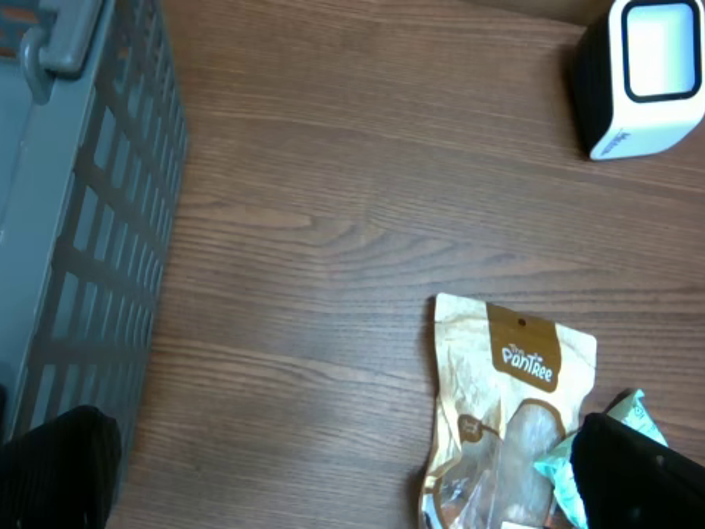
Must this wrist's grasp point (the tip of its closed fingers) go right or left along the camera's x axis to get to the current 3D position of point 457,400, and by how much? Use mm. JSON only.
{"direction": "right", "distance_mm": 86}

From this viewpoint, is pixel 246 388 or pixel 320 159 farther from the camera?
pixel 320 159

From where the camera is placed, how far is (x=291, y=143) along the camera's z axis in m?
0.434

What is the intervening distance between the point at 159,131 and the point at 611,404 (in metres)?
0.422

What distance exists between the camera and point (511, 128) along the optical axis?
18.26 inches

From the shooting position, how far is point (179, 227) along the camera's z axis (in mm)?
406

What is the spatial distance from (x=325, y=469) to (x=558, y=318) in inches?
9.54

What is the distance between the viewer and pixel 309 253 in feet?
1.362

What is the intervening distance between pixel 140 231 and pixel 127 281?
3.4cm

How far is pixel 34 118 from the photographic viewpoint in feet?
0.479

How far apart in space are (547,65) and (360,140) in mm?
211

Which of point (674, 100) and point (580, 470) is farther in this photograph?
point (674, 100)

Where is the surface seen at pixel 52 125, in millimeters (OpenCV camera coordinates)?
(-94, -44, 146)

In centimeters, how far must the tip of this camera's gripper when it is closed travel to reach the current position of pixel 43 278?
10.0

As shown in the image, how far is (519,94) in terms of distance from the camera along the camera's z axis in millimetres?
472

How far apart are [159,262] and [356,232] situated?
0.546 feet

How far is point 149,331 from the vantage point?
34.5 cm

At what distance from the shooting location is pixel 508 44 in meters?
0.483

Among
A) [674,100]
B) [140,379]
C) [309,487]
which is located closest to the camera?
[140,379]

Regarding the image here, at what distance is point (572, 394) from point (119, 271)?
36.0cm

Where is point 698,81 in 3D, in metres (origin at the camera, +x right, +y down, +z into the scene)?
(0.297, -0.157, 0.413)

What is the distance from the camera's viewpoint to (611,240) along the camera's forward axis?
1.483 ft

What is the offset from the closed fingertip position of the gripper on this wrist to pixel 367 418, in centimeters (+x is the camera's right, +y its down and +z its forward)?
(1.6, 9.2, 29.8)

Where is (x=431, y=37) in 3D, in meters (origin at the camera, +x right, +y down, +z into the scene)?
(0.078, -0.225, 0.474)

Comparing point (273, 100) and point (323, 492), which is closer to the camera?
point (323, 492)

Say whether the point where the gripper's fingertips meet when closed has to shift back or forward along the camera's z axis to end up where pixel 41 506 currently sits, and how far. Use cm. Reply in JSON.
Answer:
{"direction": "back", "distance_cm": 2.0}

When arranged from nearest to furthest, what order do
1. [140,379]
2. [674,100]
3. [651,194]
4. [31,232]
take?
[31,232] → [140,379] → [674,100] → [651,194]
